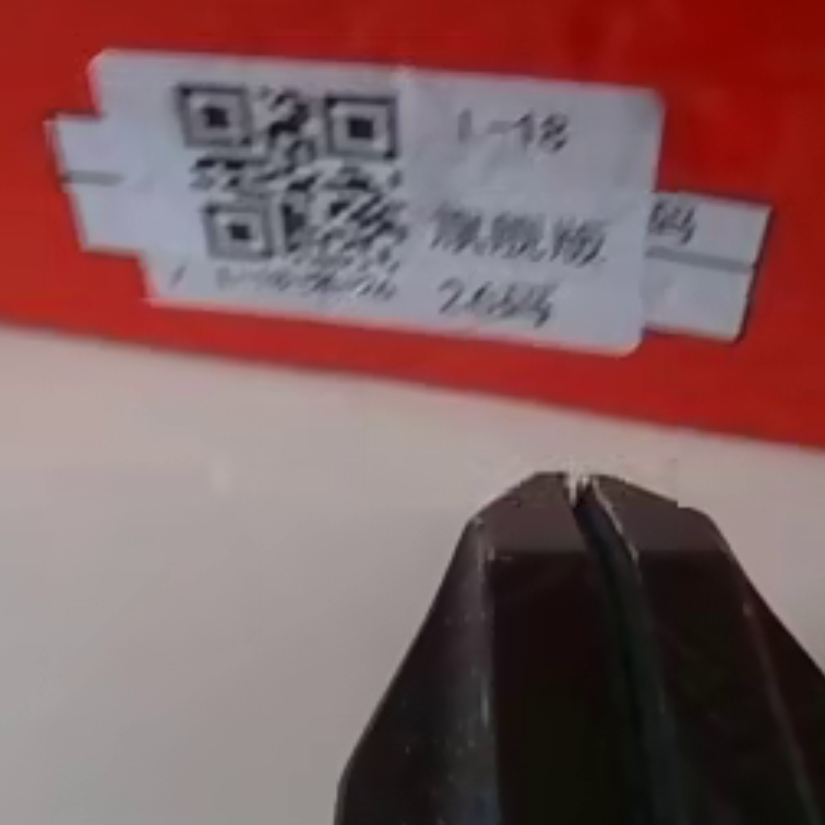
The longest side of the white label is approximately 70 millimeters.
